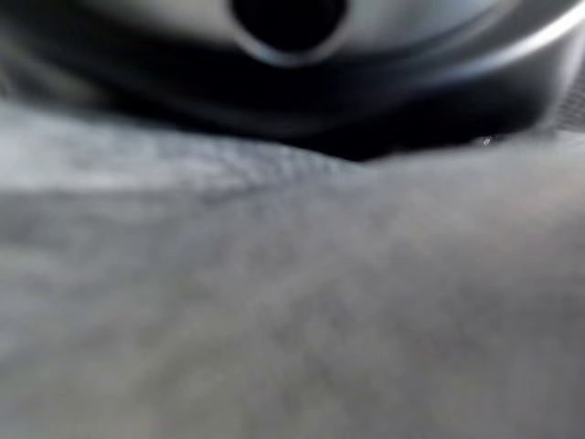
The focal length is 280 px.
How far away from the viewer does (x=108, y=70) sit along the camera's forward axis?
64 millimetres

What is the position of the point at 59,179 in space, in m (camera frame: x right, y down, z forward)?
(-0.057, -0.012, 0.065)

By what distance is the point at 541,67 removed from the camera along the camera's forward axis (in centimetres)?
6.5

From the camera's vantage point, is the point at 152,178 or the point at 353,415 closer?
the point at 353,415

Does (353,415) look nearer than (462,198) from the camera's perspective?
Yes

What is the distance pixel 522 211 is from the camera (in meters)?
0.061

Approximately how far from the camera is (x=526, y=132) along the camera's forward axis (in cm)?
7.2

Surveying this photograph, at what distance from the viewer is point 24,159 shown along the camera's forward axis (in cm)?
6.2

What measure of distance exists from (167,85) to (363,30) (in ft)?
0.155

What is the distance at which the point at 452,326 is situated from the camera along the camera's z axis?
1.98 inches

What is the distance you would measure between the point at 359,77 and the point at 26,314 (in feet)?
0.279

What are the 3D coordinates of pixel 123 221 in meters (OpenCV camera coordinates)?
(-0.042, -0.002, 0.064)

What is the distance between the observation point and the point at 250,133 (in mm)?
73

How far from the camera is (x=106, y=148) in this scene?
7.0 centimetres

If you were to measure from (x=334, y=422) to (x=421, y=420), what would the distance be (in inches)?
0.52

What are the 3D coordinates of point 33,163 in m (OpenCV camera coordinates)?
(-0.063, -0.015, 0.063)

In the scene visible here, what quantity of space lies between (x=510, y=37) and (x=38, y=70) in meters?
0.108

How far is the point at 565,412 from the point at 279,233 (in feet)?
0.186

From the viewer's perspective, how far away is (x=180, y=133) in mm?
73
